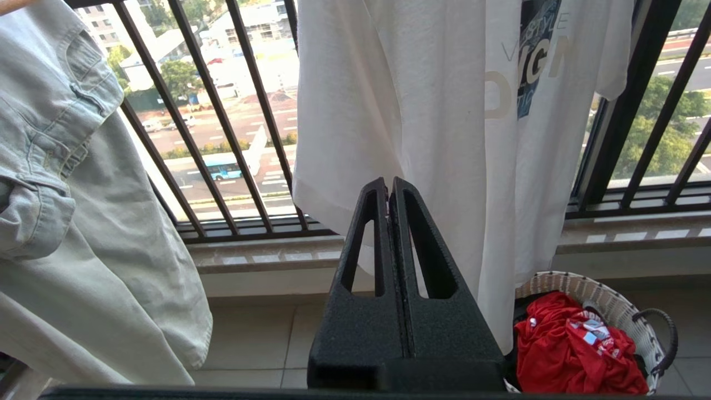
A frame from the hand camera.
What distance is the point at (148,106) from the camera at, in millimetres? 1089 millimetres.
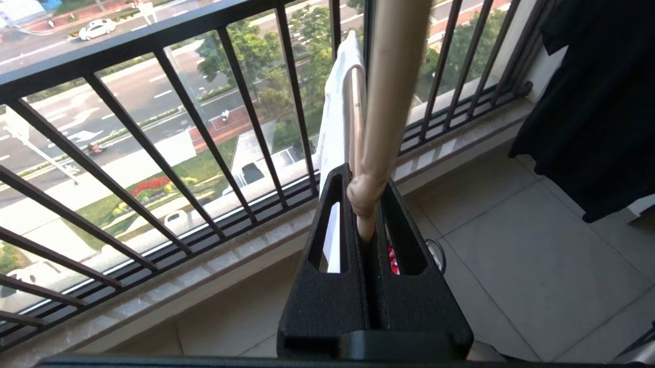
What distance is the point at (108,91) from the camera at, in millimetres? 670 millimetres.
